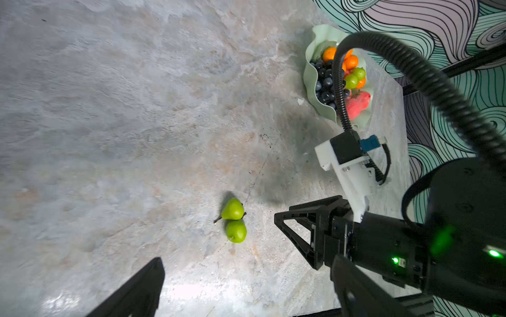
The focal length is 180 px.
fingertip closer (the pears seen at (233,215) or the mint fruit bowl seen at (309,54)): The pears.
